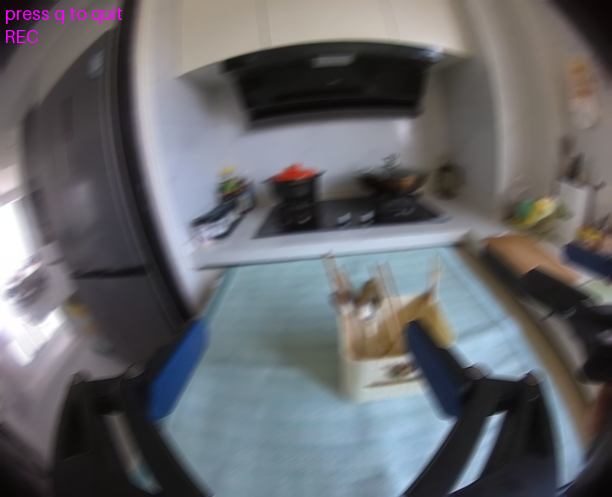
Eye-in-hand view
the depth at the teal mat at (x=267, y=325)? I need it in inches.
21.1 in
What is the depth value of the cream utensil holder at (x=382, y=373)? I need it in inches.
11.1 in
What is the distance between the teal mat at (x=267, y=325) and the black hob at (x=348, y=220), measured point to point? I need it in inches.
21.4 in
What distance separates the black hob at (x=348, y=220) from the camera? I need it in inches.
35.7 in
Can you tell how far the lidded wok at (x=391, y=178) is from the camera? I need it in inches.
32.4 in
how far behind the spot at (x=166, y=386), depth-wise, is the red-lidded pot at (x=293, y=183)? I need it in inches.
33.3 in
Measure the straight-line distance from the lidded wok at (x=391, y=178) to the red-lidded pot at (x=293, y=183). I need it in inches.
15.2 in
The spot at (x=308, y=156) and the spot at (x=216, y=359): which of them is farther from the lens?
the spot at (x=308, y=156)
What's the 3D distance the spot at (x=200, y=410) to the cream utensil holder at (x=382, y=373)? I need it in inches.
12.8 in
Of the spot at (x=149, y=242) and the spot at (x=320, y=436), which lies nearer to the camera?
the spot at (x=320, y=436)
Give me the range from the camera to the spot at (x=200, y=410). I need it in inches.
13.0 in
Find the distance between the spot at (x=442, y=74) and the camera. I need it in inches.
33.2 in
